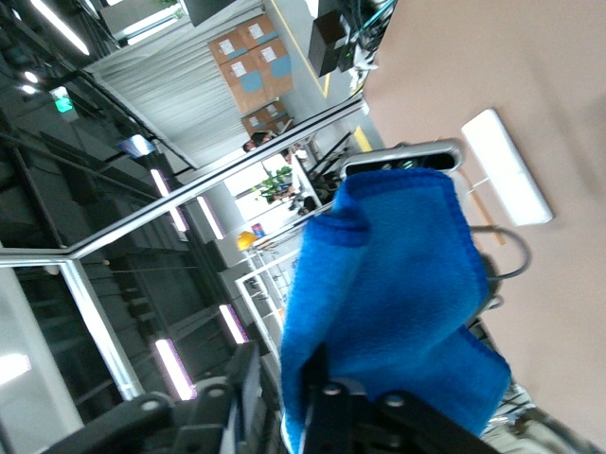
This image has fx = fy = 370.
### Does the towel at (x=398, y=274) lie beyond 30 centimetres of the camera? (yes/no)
No.

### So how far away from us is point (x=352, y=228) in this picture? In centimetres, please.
Approximately 12.2 centimetres.

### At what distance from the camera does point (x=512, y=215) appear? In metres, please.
Approximately 0.775 metres.

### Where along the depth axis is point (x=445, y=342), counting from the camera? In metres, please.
Approximately 0.149 metres.

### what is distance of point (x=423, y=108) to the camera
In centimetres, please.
Approximately 93.0 centimetres.

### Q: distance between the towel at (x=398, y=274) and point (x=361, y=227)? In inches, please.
Approximately 1.4 inches.

